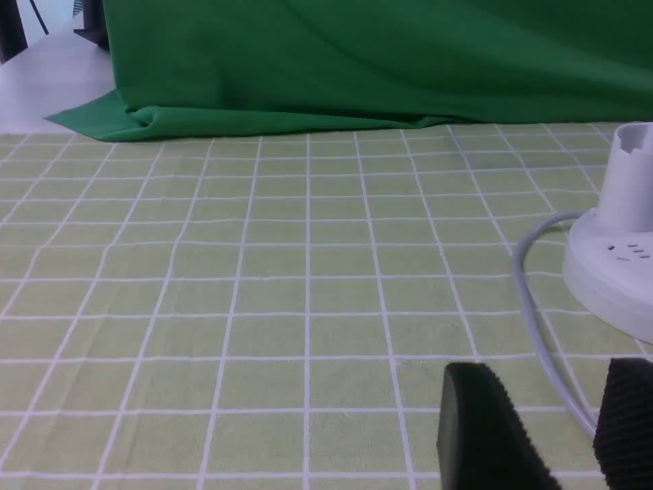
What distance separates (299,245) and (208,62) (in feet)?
0.852

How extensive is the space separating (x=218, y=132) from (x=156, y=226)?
176 millimetres

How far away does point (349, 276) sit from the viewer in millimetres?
415

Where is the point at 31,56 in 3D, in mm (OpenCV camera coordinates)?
(-427, -273, 890)

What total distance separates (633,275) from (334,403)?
19.1 cm

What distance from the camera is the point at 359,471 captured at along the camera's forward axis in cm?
28.4

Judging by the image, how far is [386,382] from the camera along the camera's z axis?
0.331 m

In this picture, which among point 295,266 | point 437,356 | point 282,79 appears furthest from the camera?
point 282,79

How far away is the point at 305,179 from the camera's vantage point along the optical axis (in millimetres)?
542

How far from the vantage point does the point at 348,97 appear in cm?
62.9

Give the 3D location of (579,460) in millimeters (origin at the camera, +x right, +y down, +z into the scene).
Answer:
(117, 100, 288)

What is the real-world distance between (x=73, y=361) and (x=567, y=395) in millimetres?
269

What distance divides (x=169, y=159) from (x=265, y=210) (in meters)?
0.142

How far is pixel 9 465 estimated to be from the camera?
11.35 inches

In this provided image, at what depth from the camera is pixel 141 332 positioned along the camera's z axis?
0.368 meters

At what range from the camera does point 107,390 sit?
328 millimetres

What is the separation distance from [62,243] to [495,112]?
428 millimetres

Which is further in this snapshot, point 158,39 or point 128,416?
point 158,39

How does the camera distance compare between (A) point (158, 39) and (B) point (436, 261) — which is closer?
(B) point (436, 261)

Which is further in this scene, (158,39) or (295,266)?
(158,39)

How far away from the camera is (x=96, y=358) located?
13.73 inches

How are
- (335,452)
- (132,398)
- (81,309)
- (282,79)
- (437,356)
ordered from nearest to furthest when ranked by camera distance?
1. (335,452)
2. (132,398)
3. (437,356)
4. (81,309)
5. (282,79)

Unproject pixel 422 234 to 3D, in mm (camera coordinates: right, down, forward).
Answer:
(72, -8, 461)
